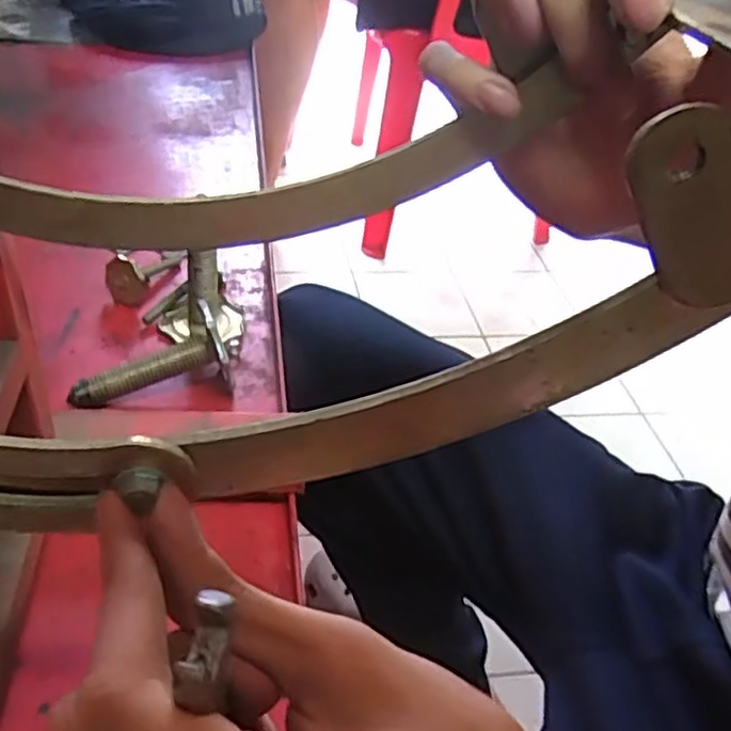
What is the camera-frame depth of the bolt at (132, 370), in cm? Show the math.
Edges: (68, 403), (213, 347)
Real size across the view ~ 9.0 cm
Apparent size = sqrt((213 - 68)**2 + (403 - 347)**2) = 155 px
Focal length ~ 740 px
Distance = focal length * real size / apparent size = 740 * 9.0 / 155 = 43.0 cm
